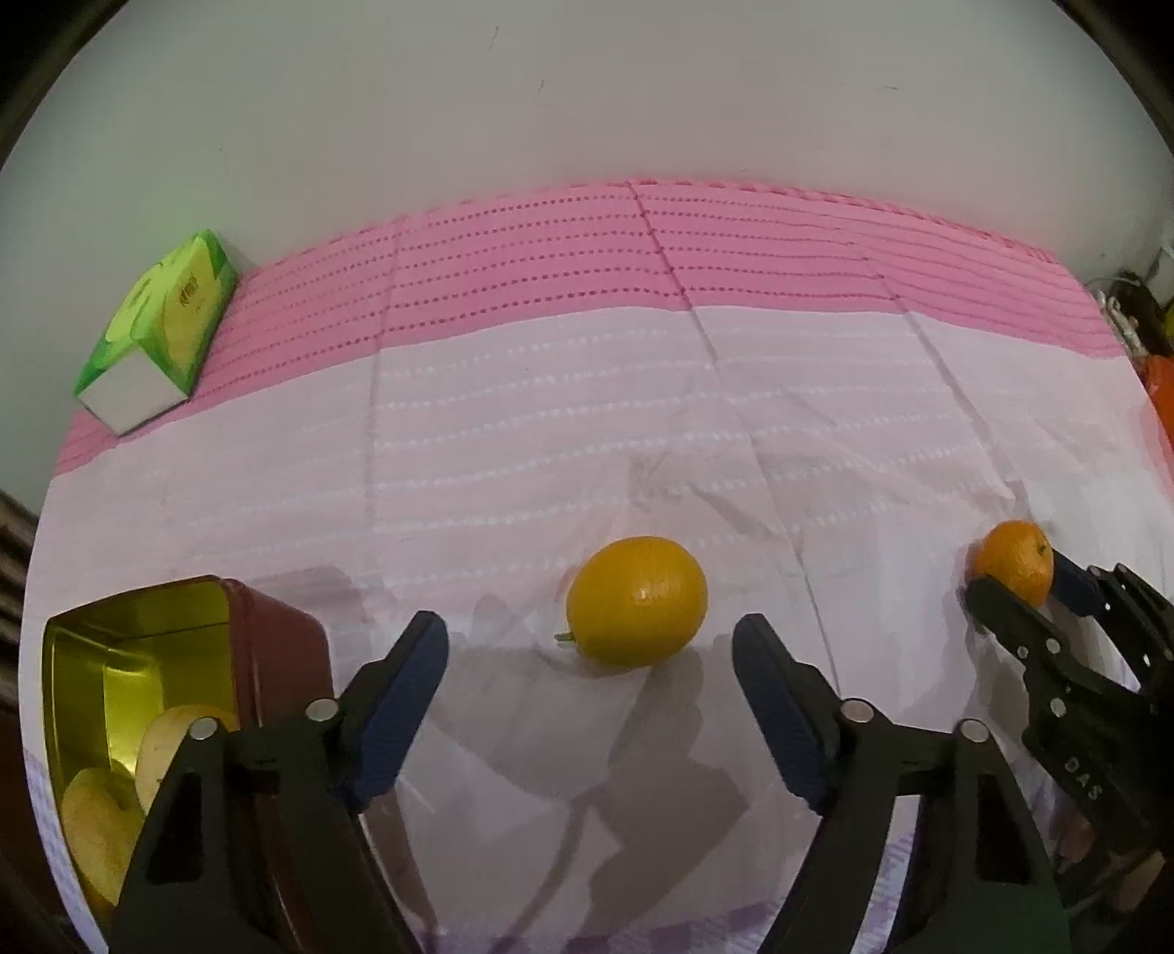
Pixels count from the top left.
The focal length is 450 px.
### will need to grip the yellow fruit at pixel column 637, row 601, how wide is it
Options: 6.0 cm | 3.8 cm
3.8 cm

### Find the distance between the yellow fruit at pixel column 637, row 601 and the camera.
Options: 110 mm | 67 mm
110 mm

